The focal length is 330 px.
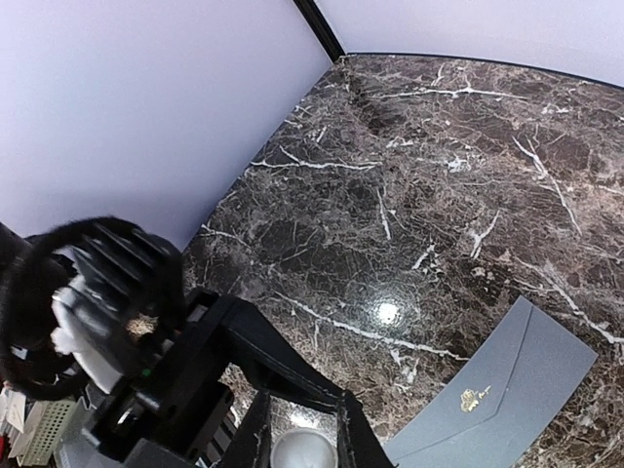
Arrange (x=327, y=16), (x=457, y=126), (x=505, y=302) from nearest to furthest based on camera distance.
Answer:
(x=505, y=302), (x=457, y=126), (x=327, y=16)

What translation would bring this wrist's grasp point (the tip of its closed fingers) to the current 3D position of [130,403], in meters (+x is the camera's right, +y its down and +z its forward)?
(-0.080, 0.026, 0.033)

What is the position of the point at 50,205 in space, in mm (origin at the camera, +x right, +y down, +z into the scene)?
(-443, -52, 470)

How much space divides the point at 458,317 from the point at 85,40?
681 millimetres

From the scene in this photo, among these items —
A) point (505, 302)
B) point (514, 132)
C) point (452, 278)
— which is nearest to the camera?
point (505, 302)

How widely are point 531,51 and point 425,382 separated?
21.30 inches

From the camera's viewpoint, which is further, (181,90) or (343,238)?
(181,90)

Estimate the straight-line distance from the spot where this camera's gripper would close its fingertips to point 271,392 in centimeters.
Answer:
8.6

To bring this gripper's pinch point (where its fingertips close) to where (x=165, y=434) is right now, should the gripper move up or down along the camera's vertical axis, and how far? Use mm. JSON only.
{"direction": "down", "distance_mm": 43}

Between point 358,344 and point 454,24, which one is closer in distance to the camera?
point 358,344

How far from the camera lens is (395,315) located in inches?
14.29

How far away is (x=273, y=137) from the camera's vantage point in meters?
0.67

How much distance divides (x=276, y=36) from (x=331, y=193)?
415mm

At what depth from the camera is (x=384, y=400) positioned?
0.32 metres

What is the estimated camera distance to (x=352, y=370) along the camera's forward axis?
1.163ft

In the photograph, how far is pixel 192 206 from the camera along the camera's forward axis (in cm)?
66.2

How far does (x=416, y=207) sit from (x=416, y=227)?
1.23 inches

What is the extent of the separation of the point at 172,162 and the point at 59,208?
0.764 ft

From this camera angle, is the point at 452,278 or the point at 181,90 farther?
the point at 181,90

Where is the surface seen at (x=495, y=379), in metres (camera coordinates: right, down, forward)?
(0.188, 0.141, 0.268)

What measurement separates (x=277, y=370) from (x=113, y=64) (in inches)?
22.63

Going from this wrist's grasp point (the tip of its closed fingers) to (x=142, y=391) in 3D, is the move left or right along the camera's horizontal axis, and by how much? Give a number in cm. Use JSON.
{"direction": "left", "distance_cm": 7.1}

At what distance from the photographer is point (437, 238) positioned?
0.38 meters

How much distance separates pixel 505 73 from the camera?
442 mm

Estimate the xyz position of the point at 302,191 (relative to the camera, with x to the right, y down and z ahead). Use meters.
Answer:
(0.000, -0.071, 0.544)

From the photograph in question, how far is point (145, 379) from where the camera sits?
5.06 inches

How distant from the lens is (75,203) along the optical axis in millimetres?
499
